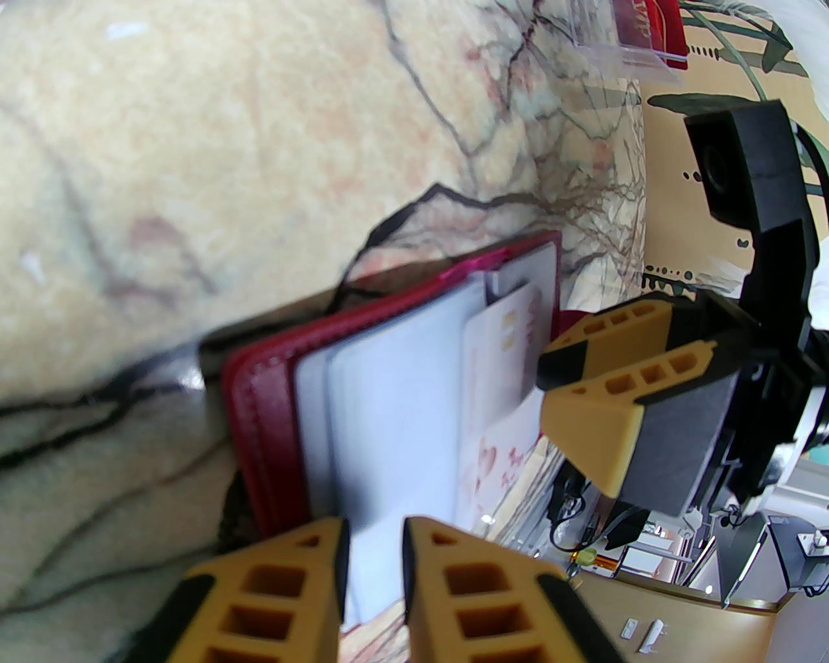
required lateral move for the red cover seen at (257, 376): left
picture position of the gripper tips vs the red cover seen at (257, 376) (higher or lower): lower
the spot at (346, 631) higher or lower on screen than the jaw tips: lower
